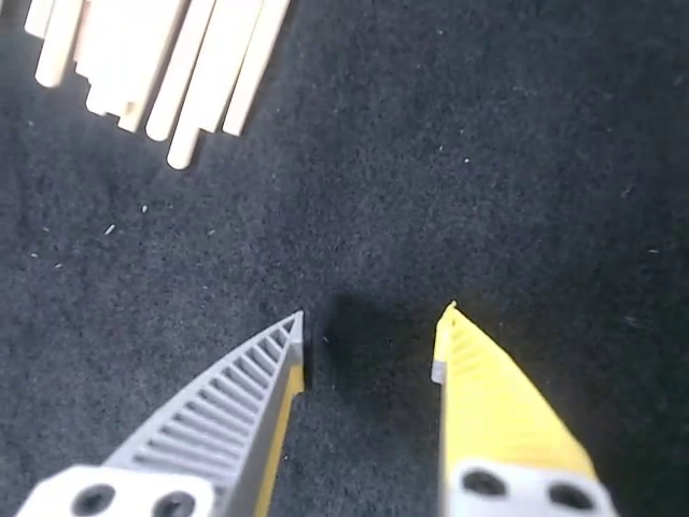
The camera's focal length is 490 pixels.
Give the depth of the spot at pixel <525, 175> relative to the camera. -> 0.12m.
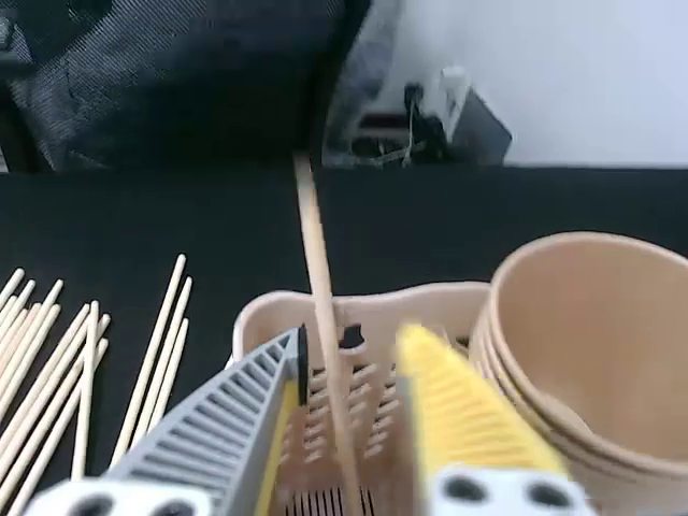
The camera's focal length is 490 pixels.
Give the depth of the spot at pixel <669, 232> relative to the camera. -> 0.46m.
